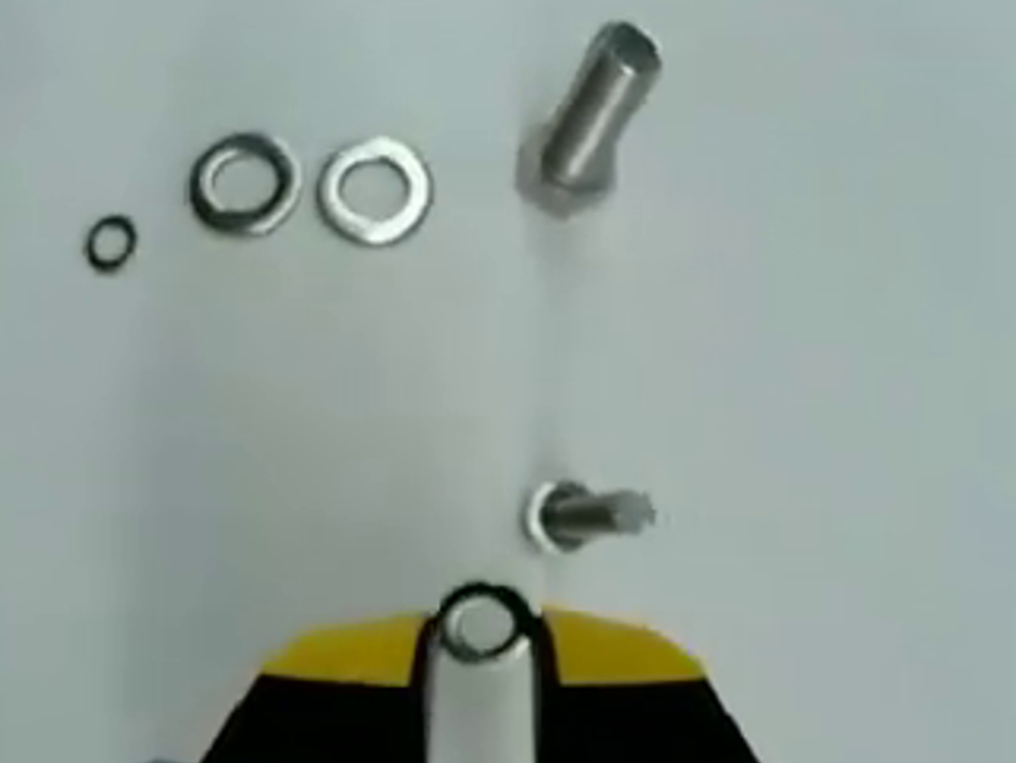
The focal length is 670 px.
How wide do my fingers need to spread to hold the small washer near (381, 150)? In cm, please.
About 3.4cm across.
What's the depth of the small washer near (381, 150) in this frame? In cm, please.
20.5cm from the camera.
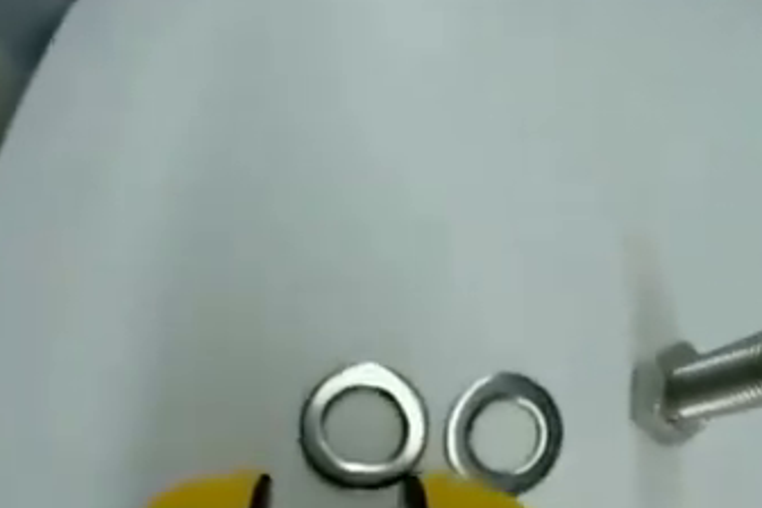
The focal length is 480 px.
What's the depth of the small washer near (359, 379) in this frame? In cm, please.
12.9cm from the camera.
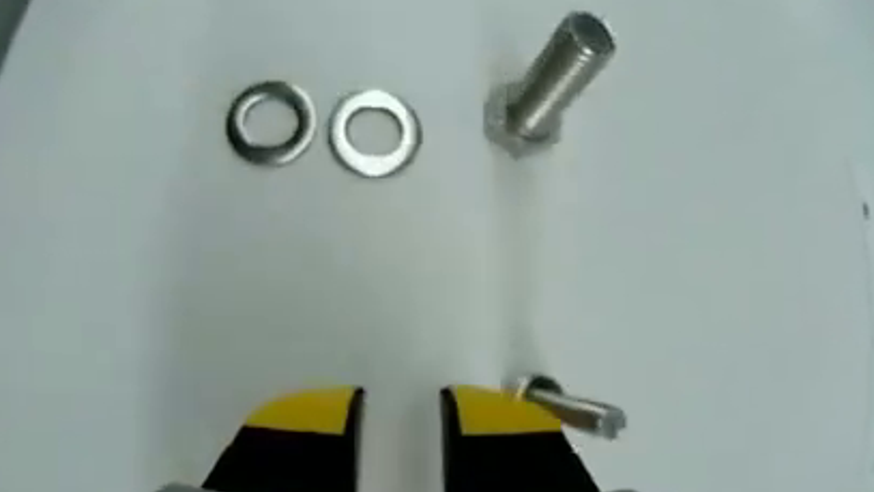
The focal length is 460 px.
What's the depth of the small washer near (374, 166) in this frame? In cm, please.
17.0cm from the camera.
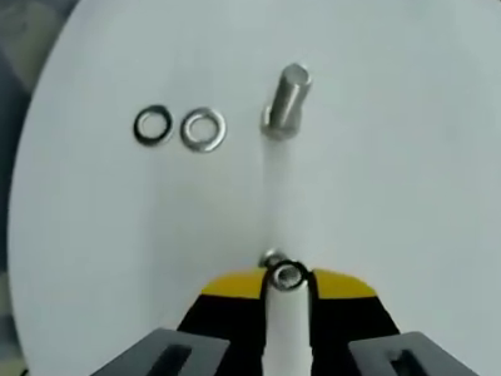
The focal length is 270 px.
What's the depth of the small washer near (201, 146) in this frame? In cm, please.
19.1cm from the camera.
